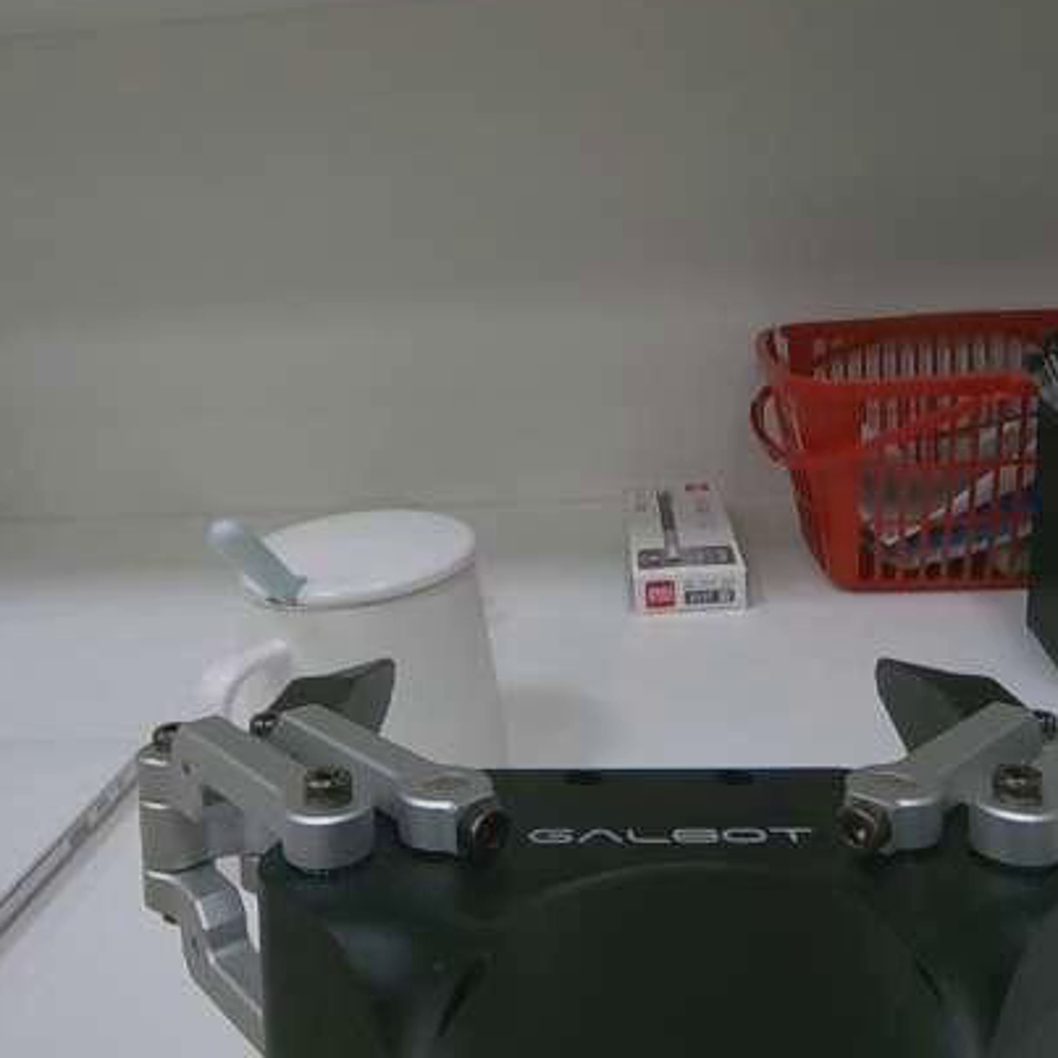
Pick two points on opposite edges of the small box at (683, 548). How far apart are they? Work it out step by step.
True size ≈ 5.7 cm
Edges: (629, 553), (737, 544)
Apparent size = √((737 - 629)² + (553 - 544)²) = 108 px
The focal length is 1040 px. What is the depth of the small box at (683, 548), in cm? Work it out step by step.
Distance = focal length · true size / apparent size = 1040 · 5.7 / 108 = 54.9 cm
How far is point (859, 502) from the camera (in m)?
0.509
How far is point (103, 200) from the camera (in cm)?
67.6
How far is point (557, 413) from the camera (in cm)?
68.8
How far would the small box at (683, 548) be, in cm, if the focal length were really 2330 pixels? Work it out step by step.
Distance = focal length · true size / apparent size = 2330 · 5.7 / 108 = 123.0 cm
